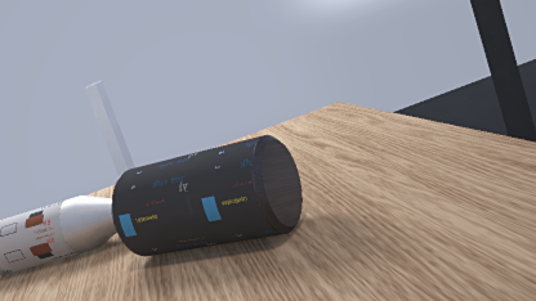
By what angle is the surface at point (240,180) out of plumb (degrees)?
27
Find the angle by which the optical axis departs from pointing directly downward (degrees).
78
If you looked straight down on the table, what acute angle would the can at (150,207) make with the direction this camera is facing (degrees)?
65
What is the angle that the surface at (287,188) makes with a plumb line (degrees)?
0
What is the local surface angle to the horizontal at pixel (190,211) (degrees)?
85
